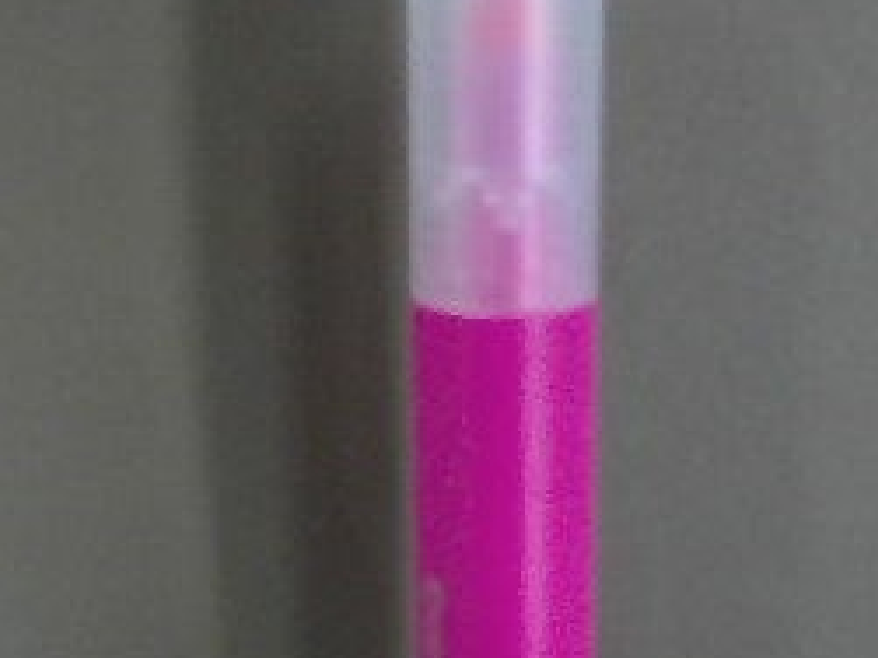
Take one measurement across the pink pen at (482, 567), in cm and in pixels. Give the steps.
Real span: about 1.4 cm
Opposite edges: (418, 567), (592, 567)
Span in the image = 592 - 418 = 174 px
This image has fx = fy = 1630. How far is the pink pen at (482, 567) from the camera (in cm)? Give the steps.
Depth = focal length * real span / span in the image = 1630 * 1.4 / 174 = 13.1 cm
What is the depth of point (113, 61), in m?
0.148
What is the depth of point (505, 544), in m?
0.131
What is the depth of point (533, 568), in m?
0.131
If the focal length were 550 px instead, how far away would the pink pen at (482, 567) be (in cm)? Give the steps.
Depth = focal length * real span / span in the image = 550 * 1.4 / 174 = 4.4 cm
